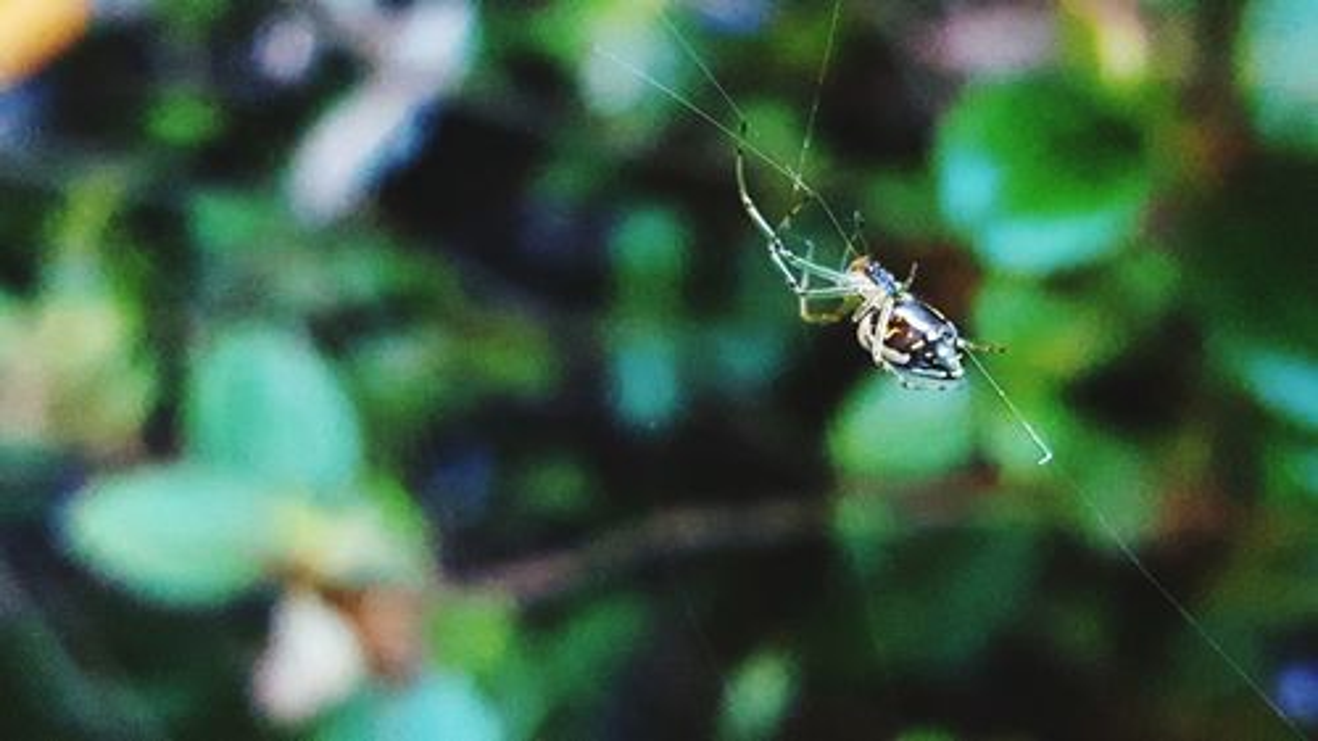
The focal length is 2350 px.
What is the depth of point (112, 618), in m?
0.301
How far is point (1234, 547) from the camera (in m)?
0.256
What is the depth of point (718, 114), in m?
0.299
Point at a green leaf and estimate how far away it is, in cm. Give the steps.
Location: (1039, 175)
Edges: (937, 141), (1142, 209)
Span in the image = √((1142 − 937)² + (209 − 141)²) = 216 px
Actual span ≈ 2.2 cm
Distance from the camera = focal length × actual span / span in the image = 2350 × 2.2 / 216 = 23.9 cm
